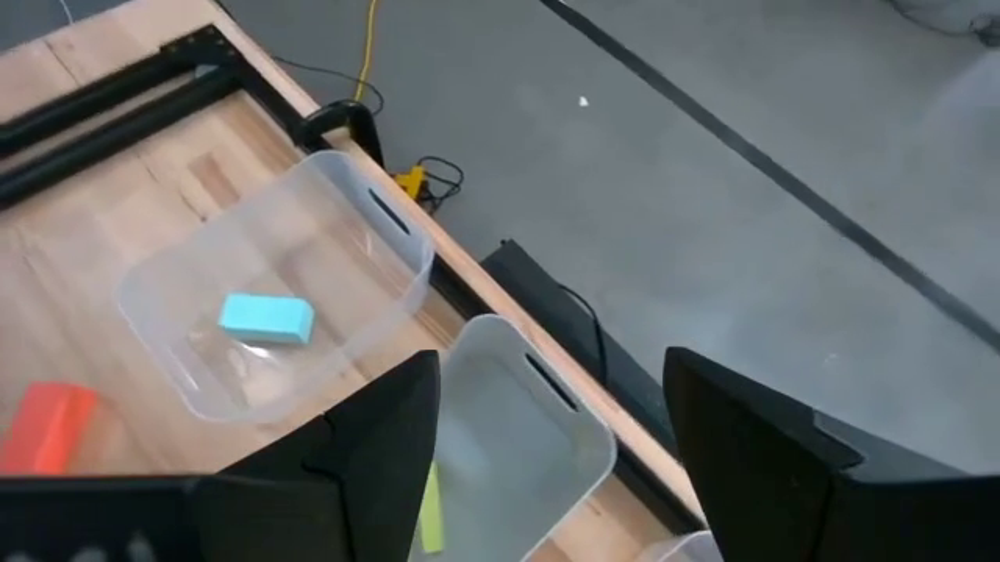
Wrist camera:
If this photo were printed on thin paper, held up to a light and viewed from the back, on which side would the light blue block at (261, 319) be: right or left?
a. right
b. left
a
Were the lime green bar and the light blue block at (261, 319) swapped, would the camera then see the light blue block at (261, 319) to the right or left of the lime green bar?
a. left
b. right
b
